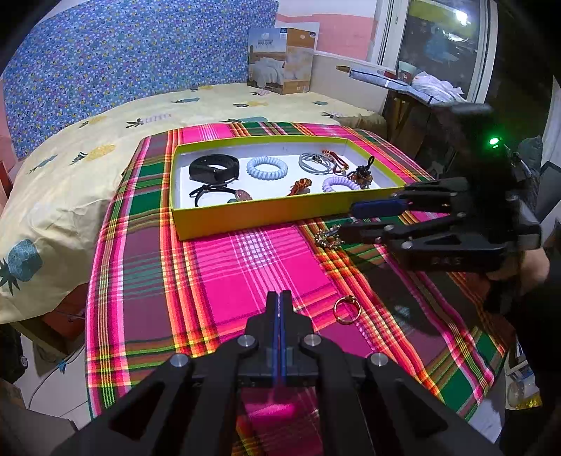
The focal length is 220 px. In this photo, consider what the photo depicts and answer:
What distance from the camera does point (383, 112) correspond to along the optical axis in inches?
42.40

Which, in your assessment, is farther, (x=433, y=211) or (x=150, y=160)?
(x=150, y=160)

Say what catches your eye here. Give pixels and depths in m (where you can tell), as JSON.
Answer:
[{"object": "cardboard package", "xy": [282, 61], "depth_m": 1.047}, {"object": "box", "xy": [263, 214], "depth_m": 0.189}, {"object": "desk", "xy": [414, 91], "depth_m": 0.446}, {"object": "gold ring", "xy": [346, 310]}, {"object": "chain", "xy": [327, 239]}, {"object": "plaid cloth", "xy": [245, 267], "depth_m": 0.169}]

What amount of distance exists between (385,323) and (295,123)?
1.502 ft

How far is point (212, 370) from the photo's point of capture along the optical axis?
0.061 metres

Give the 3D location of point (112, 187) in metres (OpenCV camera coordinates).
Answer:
(-0.350, -0.114, 0.347)

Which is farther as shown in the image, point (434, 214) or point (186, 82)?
point (186, 82)

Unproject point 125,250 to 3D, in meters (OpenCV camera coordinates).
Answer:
(-0.136, 0.008, 0.159)

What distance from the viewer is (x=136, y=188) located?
0.724ft

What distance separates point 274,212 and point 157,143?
29.2 cm

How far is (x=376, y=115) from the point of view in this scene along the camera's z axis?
1052 mm

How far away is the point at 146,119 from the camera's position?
2.218 ft

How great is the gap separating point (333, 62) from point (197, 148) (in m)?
1.488

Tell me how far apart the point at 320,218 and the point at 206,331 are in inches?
6.10

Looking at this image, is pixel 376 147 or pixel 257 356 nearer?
pixel 257 356

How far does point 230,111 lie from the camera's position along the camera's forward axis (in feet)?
2.513

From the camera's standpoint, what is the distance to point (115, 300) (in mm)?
127

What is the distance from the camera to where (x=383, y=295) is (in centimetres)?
16.4
